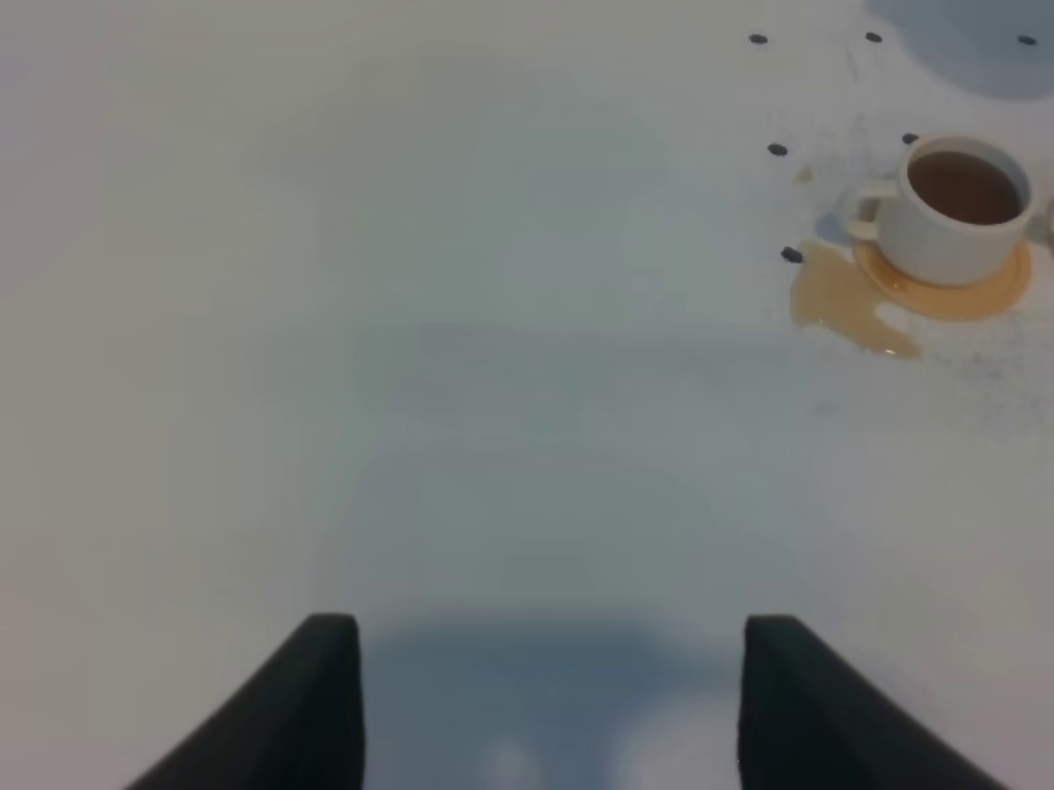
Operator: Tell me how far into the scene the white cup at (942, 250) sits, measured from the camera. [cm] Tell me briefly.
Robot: Seen from the camera, the white cup at (942, 250) lies at a depth of 37.5 centimeters.
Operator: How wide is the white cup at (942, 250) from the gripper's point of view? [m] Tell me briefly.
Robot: Edge to edge, the white cup at (942, 250) spans 0.050 meters.
